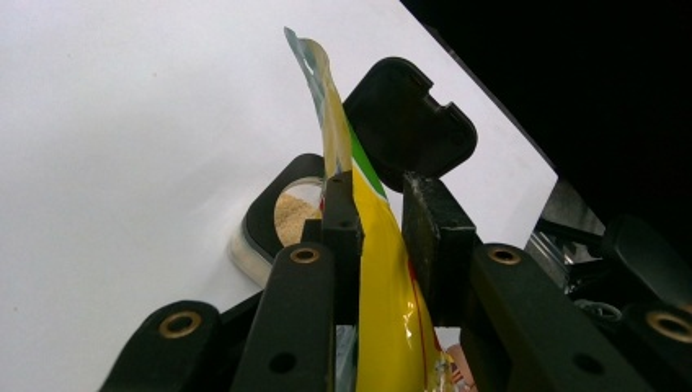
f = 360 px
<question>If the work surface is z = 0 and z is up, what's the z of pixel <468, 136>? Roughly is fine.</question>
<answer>0.15 metres.</answer>
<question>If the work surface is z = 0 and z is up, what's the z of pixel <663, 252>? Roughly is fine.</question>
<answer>0.07 metres.</answer>
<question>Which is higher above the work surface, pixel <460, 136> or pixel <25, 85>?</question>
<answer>Pixel <460, 136>.</answer>
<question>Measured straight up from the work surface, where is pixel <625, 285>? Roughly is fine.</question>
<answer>0.06 metres.</answer>
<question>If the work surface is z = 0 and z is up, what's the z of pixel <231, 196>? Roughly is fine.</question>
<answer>0.00 metres.</answer>
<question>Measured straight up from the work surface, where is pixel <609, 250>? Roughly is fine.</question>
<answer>0.06 metres.</answer>
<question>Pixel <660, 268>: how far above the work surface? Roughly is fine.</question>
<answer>0.07 metres.</answer>
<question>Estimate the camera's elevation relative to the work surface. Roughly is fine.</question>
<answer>0.28 metres.</answer>
